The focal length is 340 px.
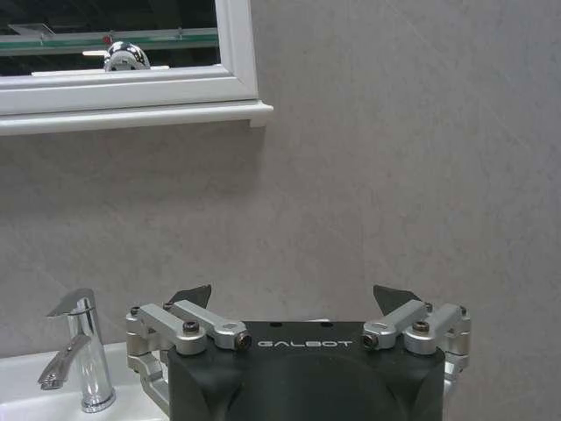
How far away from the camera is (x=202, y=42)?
0.514 m

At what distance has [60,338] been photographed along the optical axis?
1.973ft

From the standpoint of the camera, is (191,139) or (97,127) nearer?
(97,127)

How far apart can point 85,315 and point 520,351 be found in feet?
2.696

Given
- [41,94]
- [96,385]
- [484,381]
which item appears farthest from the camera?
[484,381]

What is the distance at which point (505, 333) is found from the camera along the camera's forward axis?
0.692m

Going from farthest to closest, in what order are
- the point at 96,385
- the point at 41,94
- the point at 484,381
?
the point at 484,381 > the point at 96,385 > the point at 41,94

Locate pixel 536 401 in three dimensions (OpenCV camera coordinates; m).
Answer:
(0.547, 0.395, 0.714)

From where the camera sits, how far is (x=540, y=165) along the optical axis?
0.662 metres

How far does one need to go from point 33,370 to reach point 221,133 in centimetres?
51.3

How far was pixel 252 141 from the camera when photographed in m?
0.602

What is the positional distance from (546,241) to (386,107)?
1.402 ft

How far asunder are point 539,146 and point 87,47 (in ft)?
2.665

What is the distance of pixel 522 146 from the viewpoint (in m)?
0.655

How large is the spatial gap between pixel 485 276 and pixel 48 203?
81.8 cm

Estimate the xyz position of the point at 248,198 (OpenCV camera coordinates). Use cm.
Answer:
(-4.9, -2.5, 61.2)

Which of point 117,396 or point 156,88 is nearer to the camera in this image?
point 156,88

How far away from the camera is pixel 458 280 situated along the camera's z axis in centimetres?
67.1

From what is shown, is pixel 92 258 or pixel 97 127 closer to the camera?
pixel 97 127

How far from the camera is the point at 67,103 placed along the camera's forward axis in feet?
1.500

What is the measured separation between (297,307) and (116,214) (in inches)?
14.39

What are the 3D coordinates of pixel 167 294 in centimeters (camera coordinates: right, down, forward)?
(-19.5, 14.7, 61.7)

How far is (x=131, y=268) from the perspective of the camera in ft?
1.975
